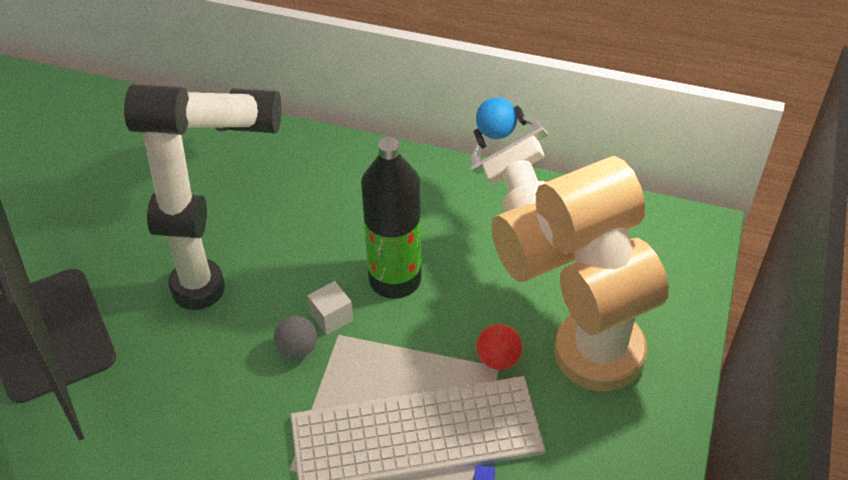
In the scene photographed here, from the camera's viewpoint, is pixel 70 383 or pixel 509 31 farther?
pixel 509 31

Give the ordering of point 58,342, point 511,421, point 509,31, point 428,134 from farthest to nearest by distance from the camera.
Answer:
1. point 509,31
2. point 428,134
3. point 58,342
4. point 511,421

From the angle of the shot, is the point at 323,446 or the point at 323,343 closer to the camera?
the point at 323,446

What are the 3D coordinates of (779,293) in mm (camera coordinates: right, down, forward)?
(547, 82, 1623)

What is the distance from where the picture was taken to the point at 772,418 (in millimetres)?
1420

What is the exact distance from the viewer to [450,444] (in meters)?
1.533

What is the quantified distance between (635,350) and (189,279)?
2.318 feet

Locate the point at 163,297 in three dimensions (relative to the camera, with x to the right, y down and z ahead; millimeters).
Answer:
(-427, 94, 1730)

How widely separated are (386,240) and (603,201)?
1.153 ft

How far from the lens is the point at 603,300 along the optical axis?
1.454 meters

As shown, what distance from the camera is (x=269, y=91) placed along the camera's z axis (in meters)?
1.639

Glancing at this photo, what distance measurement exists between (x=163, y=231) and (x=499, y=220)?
0.501m

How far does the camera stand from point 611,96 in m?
1.776

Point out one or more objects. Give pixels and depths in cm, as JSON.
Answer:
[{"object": "ball", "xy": [295, 337], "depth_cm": 160.4}]

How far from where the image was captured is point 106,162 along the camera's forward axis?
6.333 ft

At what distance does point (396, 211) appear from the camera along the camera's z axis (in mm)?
1562

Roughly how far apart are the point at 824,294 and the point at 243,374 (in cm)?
85.6

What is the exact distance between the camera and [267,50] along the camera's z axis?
193.8 cm
